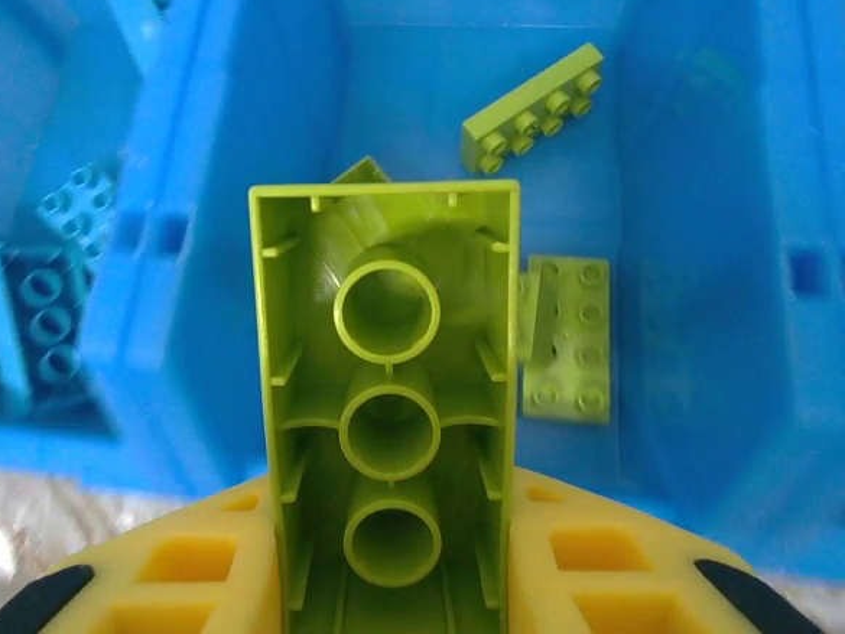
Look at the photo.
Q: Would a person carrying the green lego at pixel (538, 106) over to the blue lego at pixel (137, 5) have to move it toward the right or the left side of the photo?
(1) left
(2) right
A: 1
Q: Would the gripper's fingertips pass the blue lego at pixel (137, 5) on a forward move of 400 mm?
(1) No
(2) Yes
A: 2
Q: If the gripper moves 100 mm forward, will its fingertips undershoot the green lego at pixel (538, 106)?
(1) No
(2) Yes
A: 2
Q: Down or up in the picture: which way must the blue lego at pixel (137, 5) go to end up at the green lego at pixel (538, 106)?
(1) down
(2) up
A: 1
